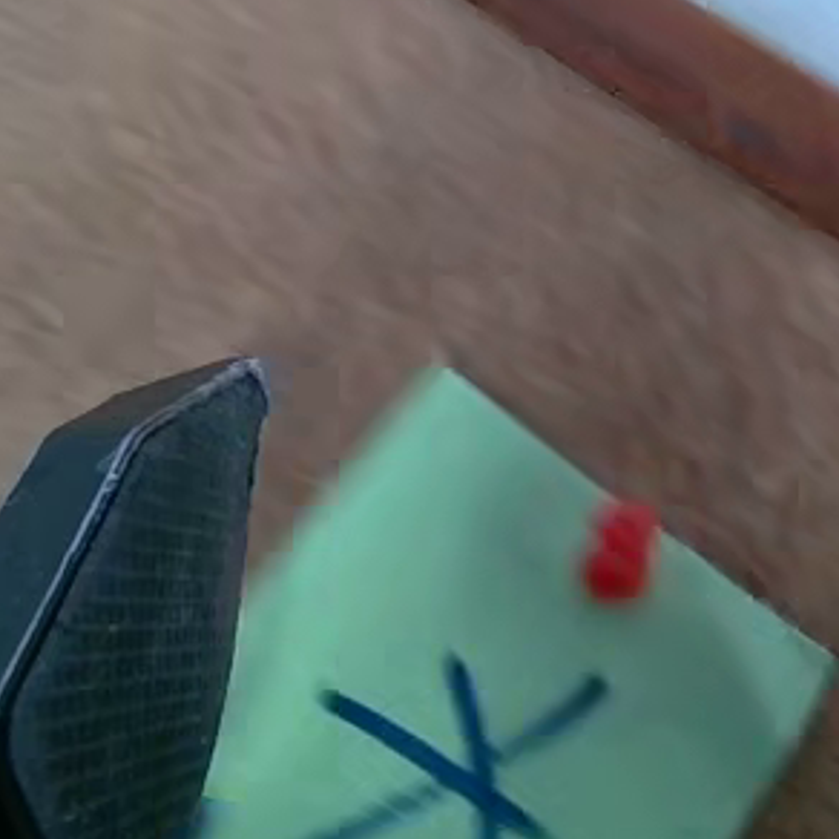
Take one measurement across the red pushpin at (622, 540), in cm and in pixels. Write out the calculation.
Actual span ~ 1.1 cm
Opposite edges: (612, 601), (630, 502)
Span in pixels = sqrt((630 - 612)**2 + (601 - 502)**2) = 101 px
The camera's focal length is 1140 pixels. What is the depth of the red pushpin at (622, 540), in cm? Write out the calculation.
Depth = focal length * actual span / span in pixels = 1140 * 1.1 / 101 = 12.4 cm
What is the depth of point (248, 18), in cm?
15.2
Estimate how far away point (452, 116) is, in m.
0.146
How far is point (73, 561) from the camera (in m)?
0.066
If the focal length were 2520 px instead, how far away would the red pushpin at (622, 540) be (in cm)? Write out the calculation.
Depth = focal length * actual span / span in pixels = 2520 * 1.1 / 101 = 27.4 cm
